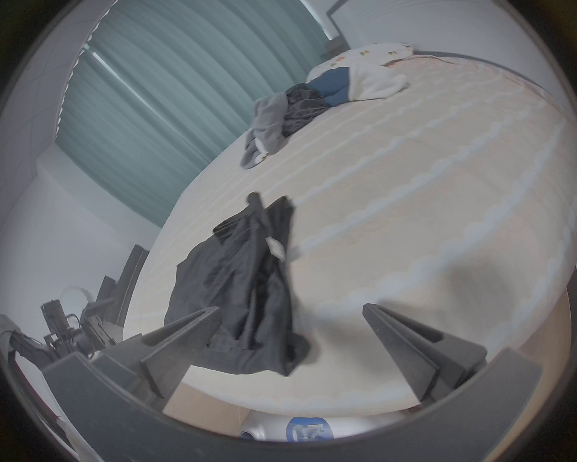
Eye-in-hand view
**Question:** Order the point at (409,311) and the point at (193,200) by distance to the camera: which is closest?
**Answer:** point at (409,311)

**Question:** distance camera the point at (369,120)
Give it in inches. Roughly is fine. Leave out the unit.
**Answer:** 9

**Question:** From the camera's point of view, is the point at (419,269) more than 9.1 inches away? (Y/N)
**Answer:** N.

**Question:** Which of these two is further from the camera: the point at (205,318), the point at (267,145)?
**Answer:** point at (267,145)

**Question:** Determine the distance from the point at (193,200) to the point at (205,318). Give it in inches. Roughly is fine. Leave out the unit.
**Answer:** 32

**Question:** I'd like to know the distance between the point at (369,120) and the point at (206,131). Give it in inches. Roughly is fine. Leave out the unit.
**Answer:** 65

